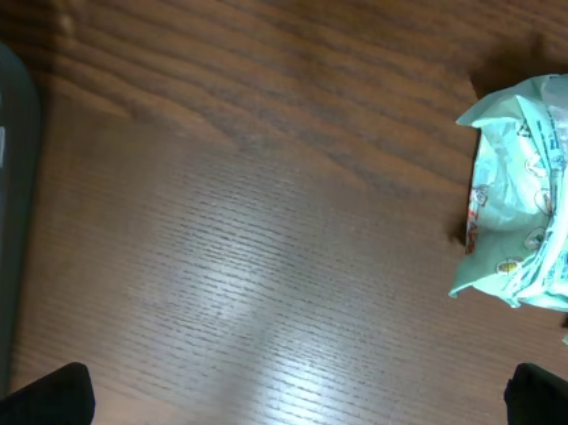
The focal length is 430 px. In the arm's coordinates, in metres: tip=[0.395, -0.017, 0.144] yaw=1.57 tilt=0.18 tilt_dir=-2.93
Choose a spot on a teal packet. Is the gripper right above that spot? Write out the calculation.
Teal packet: pixel (544, 120)
Where the gripper would land: (306, 223)
Offset right in the image ≈ 0.102 m
Offset up in the image ≈ 0.058 m
Image right, in the arm's axes = (cos(yaw), sin(yaw)) = (cos(1.57), sin(1.57)) = (0.001, 1.000)
Image up, in the arm's axes = (-sin(yaw), cos(yaw)) = (-1.000, 0.001)
Move = offset right · image right + offset up · image up = 0.102 · (0.001, 1.000) + 0.058 · (-1.000, 0.001) = (-0.058, 0.102) m
Goal = tip + move = (0.395, -0.017) + (-0.058, 0.102) = (0.337, 0.085) m
Length of the move = √((-0.058)² + 0.102²) = 0.117 m
Lined up (within 0.02 m)? 0.117 ≥ 0.02, so no
